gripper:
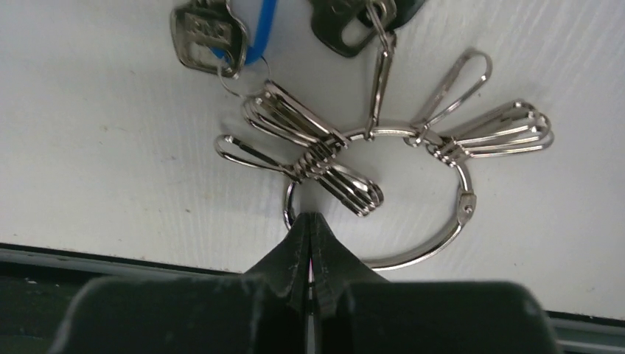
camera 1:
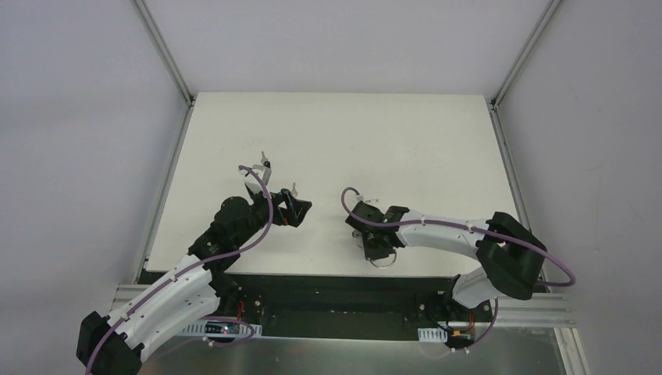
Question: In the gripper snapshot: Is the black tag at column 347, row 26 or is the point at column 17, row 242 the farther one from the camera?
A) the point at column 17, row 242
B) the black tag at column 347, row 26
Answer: A) the point at column 17, row 242

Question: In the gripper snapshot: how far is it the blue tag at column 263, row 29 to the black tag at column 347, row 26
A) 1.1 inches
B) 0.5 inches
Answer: A) 1.1 inches

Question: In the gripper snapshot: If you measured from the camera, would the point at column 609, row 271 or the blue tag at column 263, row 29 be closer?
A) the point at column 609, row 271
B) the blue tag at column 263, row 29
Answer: B) the blue tag at column 263, row 29

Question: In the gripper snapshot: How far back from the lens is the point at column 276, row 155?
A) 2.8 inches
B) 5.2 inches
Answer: B) 5.2 inches

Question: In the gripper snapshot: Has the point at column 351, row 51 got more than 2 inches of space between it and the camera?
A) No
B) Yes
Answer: B) Yes

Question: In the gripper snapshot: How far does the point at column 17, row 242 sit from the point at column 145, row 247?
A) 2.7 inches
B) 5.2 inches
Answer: A) 2.7 inches

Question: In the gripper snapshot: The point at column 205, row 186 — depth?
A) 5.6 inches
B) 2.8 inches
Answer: A) 5.6 inches

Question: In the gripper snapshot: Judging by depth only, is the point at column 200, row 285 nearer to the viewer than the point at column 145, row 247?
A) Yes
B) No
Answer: A) Yes

